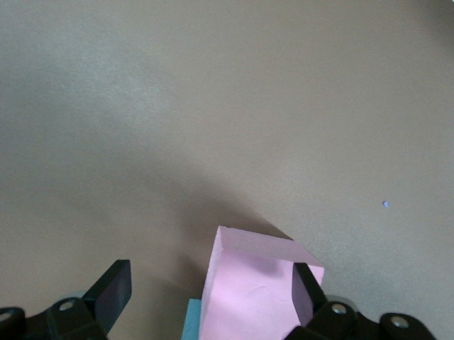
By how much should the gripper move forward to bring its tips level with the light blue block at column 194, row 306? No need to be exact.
roughly 4 centimeters

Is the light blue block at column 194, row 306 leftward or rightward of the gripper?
left

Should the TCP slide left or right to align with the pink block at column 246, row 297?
right

